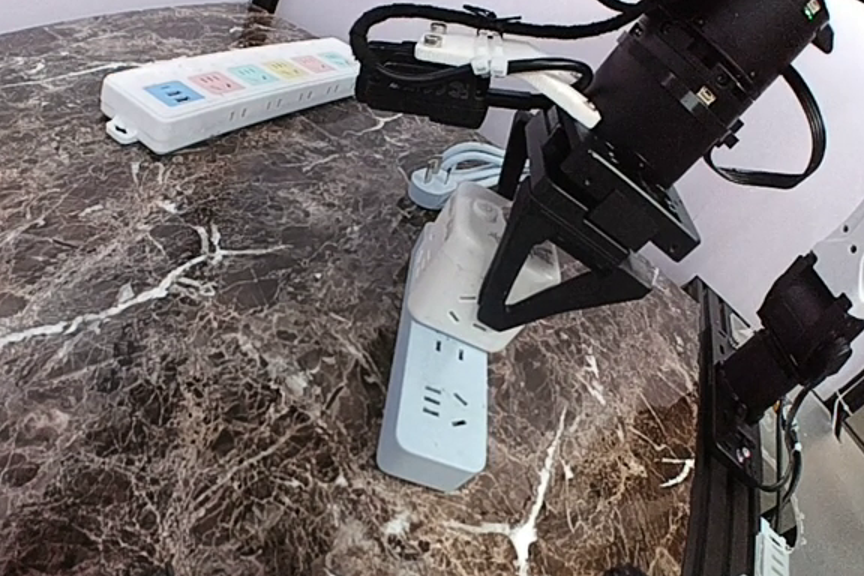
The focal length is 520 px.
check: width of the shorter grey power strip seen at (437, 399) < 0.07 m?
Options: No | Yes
Yes
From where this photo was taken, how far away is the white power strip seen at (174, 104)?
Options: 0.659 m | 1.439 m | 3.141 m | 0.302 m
0.302 m
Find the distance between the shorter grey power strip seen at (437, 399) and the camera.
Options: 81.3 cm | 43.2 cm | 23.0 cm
23.0 cm
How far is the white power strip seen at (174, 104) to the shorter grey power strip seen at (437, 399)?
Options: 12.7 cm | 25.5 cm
25.5 cm
